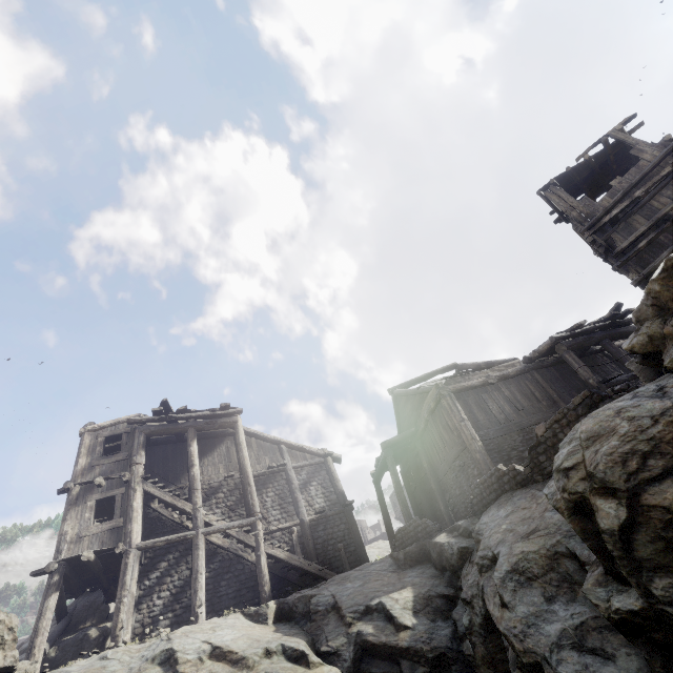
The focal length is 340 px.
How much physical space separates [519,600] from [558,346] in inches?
485

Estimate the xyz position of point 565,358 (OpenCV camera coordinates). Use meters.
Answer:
(10.06, 0.95, 14.80)

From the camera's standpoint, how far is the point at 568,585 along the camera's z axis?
556 centimetres

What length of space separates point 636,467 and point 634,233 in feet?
35.4

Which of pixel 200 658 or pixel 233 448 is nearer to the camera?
pixel 200 658

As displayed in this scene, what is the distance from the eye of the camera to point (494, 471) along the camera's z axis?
982 cm

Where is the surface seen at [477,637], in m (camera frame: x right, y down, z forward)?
(3.10, 6.60, 7.37)

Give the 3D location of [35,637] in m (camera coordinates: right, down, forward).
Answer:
(-9.37, 9.37, 10.47)

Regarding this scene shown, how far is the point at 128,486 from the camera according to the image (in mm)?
14148

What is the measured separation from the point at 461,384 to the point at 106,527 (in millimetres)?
15943

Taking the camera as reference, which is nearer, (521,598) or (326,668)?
(521,598)

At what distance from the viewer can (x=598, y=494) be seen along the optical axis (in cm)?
383

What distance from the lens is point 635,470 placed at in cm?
364

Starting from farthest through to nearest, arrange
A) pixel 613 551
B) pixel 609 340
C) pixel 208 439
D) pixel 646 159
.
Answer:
pixel 208 439
pixel 609 340
pixel 646 159
pixel 613 551

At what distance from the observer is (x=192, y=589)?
40.4 feet

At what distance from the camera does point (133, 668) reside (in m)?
8.05

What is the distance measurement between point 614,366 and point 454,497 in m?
10.7

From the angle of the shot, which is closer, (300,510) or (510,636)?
(510,636)

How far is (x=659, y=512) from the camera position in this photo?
3.31 meters

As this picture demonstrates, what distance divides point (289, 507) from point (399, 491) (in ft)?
18.7

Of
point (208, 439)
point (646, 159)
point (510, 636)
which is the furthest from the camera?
point (208, 439)

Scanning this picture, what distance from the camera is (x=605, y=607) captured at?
3770 mm

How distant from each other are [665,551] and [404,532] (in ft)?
38.3
